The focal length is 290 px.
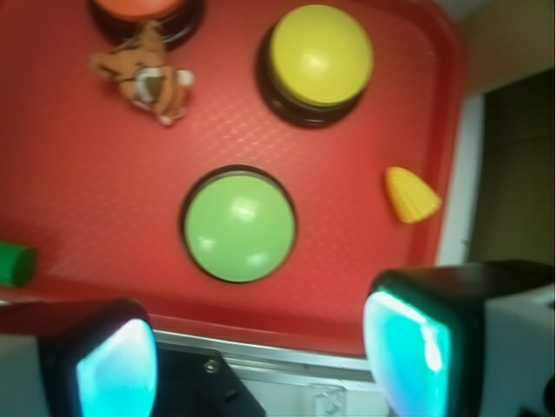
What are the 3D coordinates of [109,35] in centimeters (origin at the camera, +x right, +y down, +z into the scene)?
(-11.3, -13.0, 19.8)

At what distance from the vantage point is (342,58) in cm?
18.4

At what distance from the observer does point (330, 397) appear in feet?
0.75

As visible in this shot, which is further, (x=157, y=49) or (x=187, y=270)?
(x=187, y=270)

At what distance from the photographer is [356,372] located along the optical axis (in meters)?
0.22

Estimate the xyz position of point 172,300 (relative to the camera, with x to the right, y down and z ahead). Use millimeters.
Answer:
(-70, 67, 218)

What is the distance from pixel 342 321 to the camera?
0.771ft

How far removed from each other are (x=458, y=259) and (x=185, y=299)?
24.1cm

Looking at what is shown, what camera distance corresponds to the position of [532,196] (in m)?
0.21

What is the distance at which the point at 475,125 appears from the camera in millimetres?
249

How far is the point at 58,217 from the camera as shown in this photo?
0.20 m

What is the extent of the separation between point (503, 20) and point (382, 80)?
94 mm

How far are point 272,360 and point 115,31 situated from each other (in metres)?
0.27

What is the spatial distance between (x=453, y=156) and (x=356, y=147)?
0.08 meters

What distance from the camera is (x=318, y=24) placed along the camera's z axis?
0.18 metres

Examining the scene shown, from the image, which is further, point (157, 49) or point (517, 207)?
point (517, 207)

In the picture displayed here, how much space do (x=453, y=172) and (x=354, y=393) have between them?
209 mm

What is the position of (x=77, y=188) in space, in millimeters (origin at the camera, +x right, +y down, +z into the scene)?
(-138, -18, 206)

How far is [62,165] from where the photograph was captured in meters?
0.20

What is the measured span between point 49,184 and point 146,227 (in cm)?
7.8
